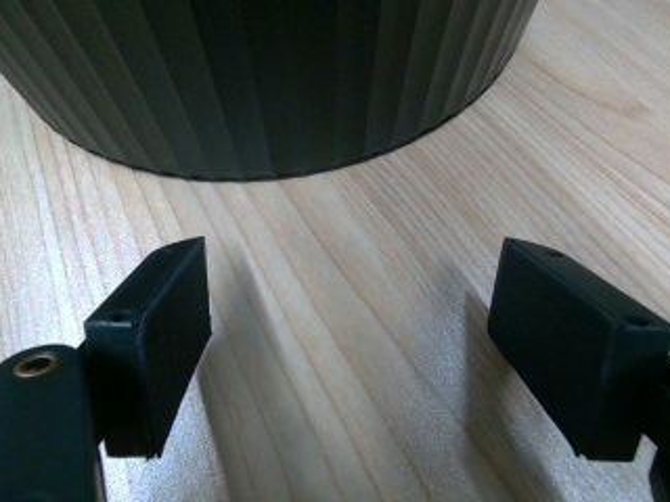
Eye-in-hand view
Is point x=143, y=346 at a shallower depth than point x=426, y=291? Return a boolean.
true

In this picture, how far from the camera is point x=239, y=38?
8.9cm

camera to point x=346, y=147 distance pls
12.5cm

depth of point x=45, y=350
6.0cm

Is the camera more than 20cm away from point x=321, y=199? Return a boolean.
false

distance from camera to point x=666, y=281?
11.5cm

